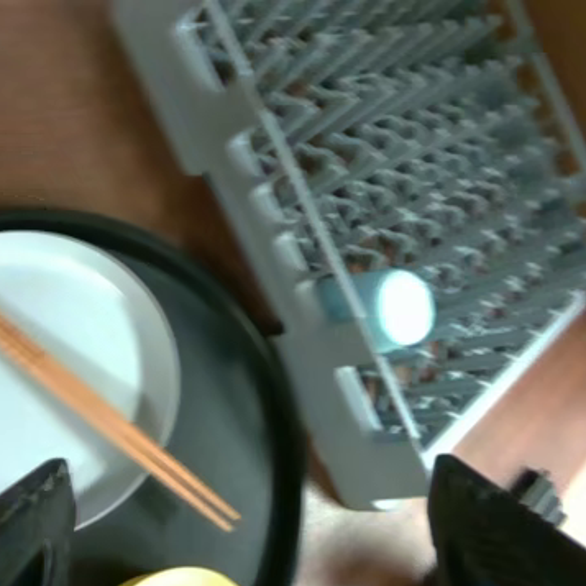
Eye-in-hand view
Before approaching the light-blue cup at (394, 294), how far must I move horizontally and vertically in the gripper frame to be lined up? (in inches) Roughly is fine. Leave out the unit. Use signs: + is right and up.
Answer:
4, -4
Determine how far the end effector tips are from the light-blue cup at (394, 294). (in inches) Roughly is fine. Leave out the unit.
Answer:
13
